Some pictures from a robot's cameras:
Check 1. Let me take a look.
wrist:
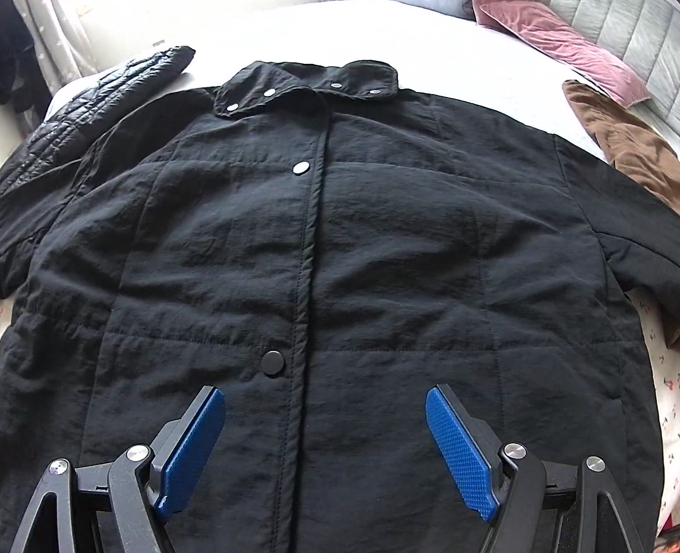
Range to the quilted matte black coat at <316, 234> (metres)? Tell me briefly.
Its depth is about 0.219 metres.
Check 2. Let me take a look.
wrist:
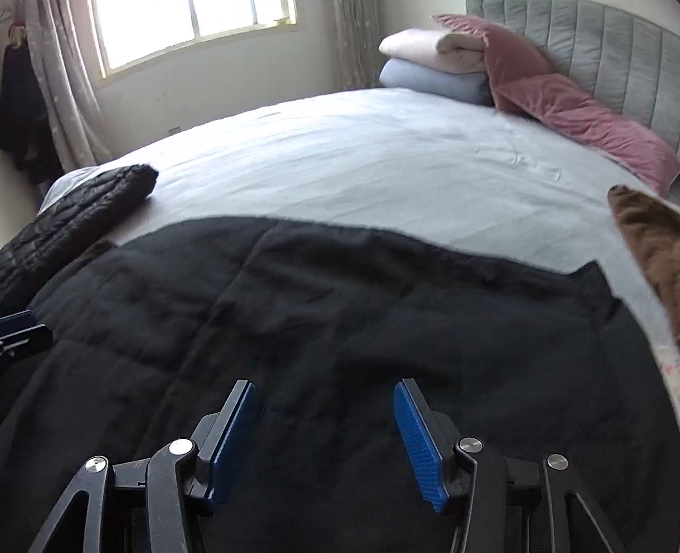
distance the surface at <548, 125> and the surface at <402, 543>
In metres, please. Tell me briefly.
roughly 1.188 metres
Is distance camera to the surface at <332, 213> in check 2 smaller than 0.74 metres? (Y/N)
Y
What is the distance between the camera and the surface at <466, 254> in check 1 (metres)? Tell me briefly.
I'd estimate 0.214 metres.
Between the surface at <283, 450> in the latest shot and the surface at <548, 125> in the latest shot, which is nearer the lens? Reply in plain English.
The surface at <283, 450> in the latest shot, by the look of it.
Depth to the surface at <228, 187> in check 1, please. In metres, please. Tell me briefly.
About 0.244 metres from the camera.
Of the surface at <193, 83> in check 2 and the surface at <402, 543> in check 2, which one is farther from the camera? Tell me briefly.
It's the surface at <193, 83> in check 2.
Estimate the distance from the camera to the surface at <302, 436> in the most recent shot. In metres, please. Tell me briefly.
Estimated at 0.133 metres.
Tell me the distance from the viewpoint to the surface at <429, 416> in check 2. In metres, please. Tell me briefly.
0.085 metres, roughly.
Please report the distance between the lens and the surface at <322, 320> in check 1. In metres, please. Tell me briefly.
Close to 0.189 metres.
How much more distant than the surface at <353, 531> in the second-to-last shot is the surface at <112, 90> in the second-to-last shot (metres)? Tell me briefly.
The gap is 0.263 metres.
